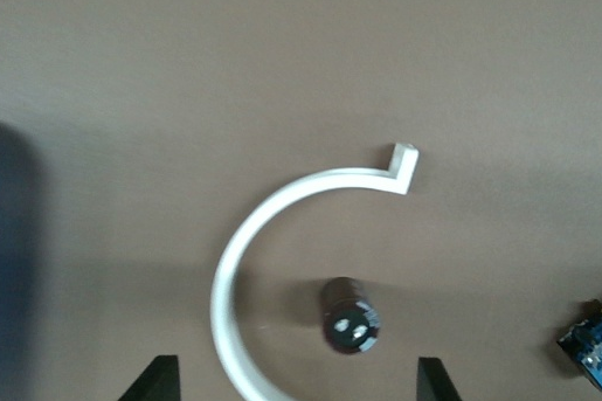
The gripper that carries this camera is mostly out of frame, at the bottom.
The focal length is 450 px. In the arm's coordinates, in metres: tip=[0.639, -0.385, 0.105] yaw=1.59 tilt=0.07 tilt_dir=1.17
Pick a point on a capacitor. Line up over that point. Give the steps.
Capacitor: pixel (350, 316)
Going straight down, the gripper lands at: (297, 297)
Gap right in the picture ≈ 0.026 m
Gap up in the picture ≈ 0.003 m
Picture right, in the arm's axes = (cos(yaw), sin(yaw)) = (cos(1.59), sin(1.59)) = (-0.019, 1.000)
Picture up, in the arm's axes = (-sin(yaw), cos(yaw)) = (-1.000, -0.019)
Move = gap right × picture right + gap up × picture up = 0.026 × (-0.019, 1.000) + 0.003 × (-1.000, -0.019) = (-0.003, 0.026) m
Goal = tip + move = (0.639, -0.385) + (-0.003, 0.026) = (0.636, -0.359) m
Length of the move = √((-0.003)² + 0.026²) = 0.026 m
Lined up already (within 0.02 m)? 0.026 ≥ 0.02, so no
